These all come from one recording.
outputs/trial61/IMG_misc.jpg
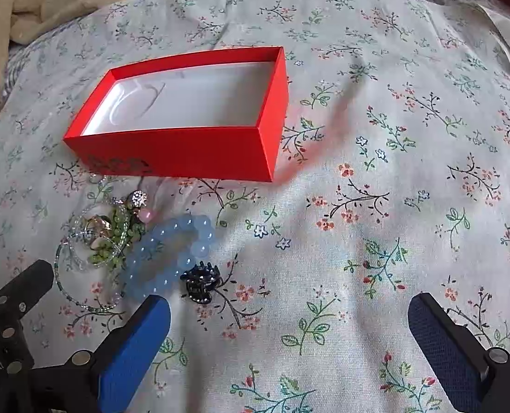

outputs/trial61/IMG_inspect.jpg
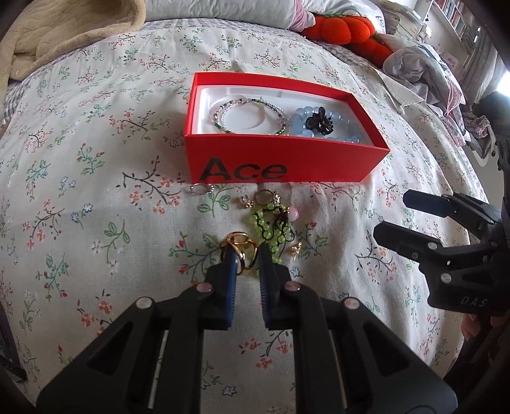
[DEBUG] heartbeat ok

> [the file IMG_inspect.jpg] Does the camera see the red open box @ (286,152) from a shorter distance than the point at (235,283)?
No.
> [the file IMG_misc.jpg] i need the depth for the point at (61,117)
The point at (61,117) appears at a camera distance of 30.4 centimetres.
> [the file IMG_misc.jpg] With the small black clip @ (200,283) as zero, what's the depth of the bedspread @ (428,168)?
With the small black clip @ (200,283) set to zero depth, the bedspread @ (428,168) sits at 2.9 centimetres.
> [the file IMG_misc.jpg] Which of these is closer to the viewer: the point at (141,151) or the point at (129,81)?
Between the point at (141,151) and the point at (129,81), the one that comes first in depth is the point at (141,151).
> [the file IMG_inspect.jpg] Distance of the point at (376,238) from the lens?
Relative to the camera, the point at (376,238) sits at a depth of 11.6 centimetres.
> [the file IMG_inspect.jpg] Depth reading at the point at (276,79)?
The photo places the point at (276,79) at a depth of 16.7 centimetres.
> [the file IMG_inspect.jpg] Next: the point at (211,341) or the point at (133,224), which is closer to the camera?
Weighing the point at (211,341) against the point at (133,224) for camera distance, the nearer is the point at (211,341).
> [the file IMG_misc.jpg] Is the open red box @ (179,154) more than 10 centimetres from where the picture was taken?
Yes.
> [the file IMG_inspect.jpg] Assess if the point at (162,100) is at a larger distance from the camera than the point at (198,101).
Yes.
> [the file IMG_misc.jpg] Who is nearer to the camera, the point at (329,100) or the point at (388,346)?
When the point at (329,100) and the point at (388,346) are compared by distance to the camera, the closer is the point at (388,346).
